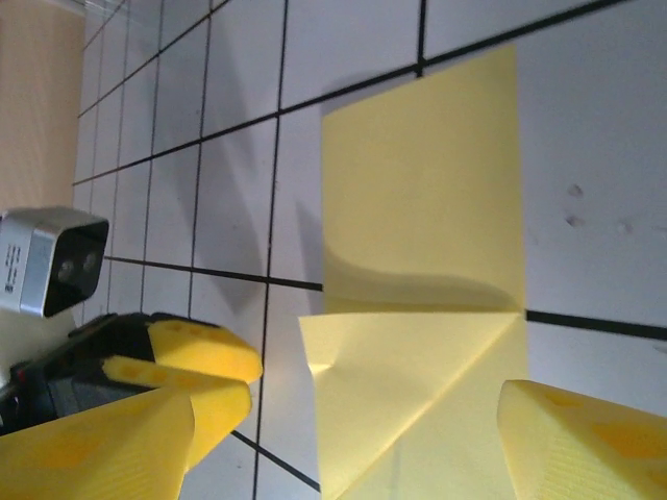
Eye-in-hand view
How far do the arm's fingertips sit from the paper near [420, 349]? (in inches) Roughly is fine. Number only.
3
